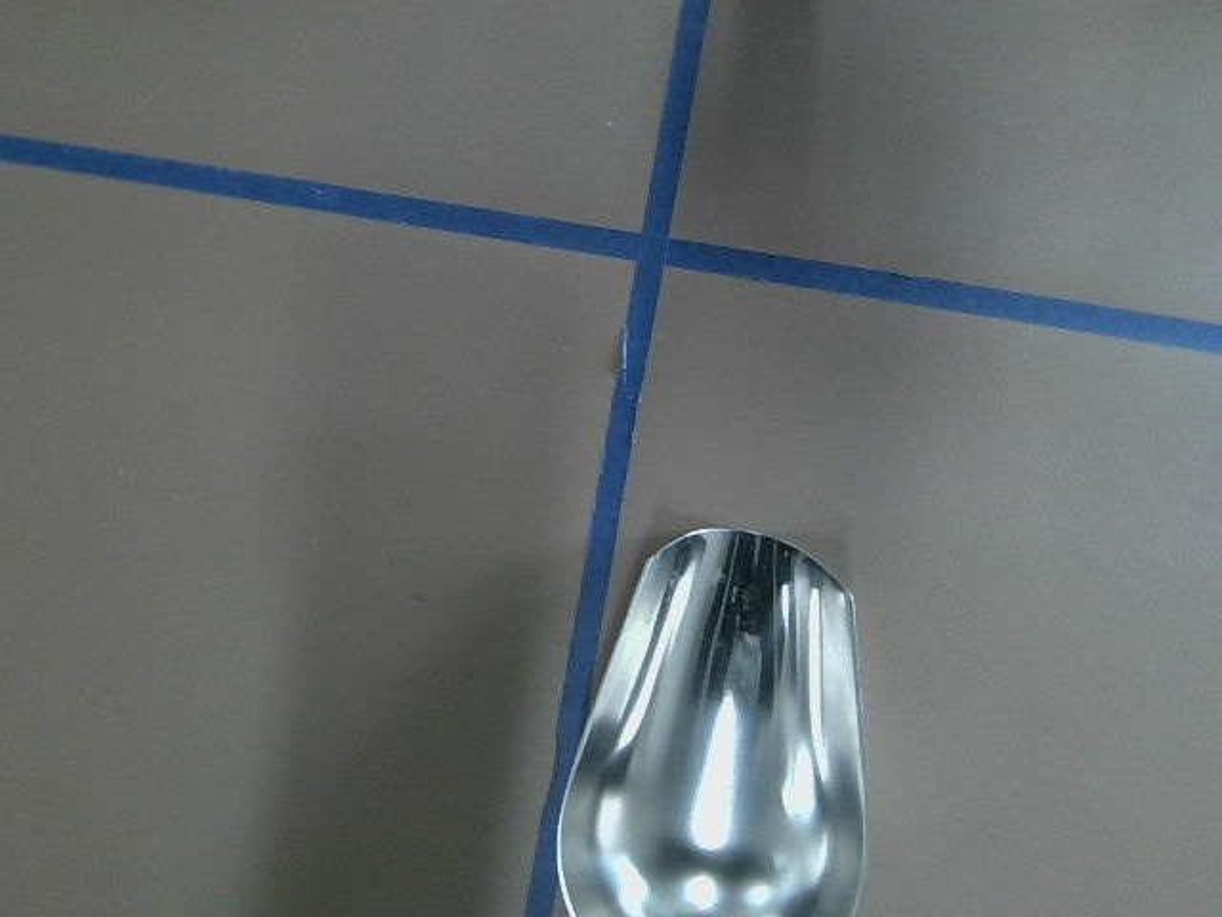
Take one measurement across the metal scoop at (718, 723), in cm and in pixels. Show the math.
Actual span ≈ 9.2 cm
Edge pixels: (589, 723), (858, 723)
Span in pixels = 858 - 589 = 269 px
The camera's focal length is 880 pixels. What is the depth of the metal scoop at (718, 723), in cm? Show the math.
Distance = focal length · actual span / span in pixels = 880 · 9.2 / 269 = 30.1 cm
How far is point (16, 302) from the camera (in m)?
0.327
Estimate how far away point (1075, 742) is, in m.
0.313
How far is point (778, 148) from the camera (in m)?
0.314
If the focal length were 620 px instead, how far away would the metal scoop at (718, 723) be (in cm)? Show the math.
Distance = focal length · actual span / span in pixels = 620 · 9.2 / 269 = 21.2 cm
